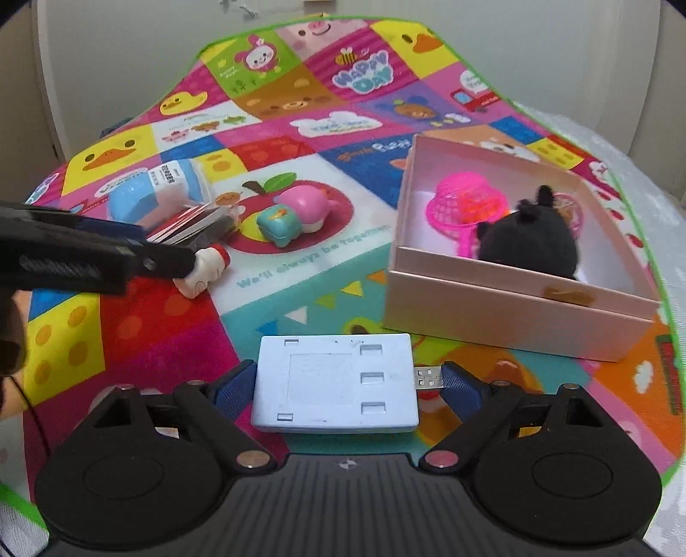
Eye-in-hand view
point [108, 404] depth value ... 2.7 in
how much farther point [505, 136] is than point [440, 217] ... 8.7 in
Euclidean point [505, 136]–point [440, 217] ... 15.0 in
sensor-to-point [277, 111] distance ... 21.6 in
